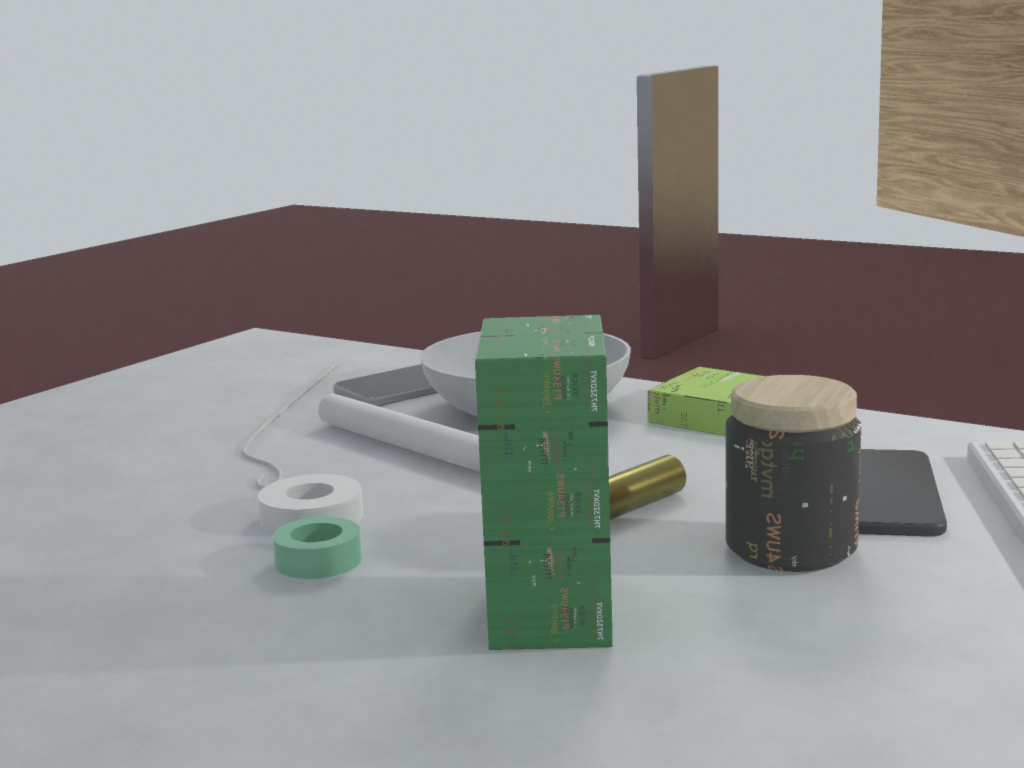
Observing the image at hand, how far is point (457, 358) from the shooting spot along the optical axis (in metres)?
1.193

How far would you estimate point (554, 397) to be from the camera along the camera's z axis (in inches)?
27.42

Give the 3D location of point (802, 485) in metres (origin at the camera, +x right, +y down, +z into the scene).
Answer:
(0.164, 0.057, 0.796)

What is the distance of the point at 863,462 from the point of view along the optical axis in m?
0.971

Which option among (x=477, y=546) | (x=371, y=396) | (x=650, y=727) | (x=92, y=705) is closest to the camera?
(x=650, y=727)

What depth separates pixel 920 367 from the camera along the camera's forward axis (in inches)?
148.84

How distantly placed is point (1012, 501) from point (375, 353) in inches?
26.08

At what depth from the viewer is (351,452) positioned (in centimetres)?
106.4

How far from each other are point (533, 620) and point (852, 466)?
21.3 centimetres

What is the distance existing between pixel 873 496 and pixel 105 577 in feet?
1.586

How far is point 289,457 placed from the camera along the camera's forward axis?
1.058 meters

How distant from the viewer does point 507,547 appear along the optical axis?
719mm

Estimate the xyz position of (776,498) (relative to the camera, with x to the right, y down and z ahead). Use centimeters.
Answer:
(15.1, 6.5, 80.1)

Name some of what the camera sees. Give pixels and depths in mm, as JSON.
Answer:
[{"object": "box", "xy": [545, 481], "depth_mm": 708}]

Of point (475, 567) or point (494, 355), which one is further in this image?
point (475, 567)

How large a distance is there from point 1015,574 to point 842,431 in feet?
0.420

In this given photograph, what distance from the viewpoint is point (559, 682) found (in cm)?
69.8

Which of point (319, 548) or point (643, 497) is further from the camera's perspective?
point (643, 497)
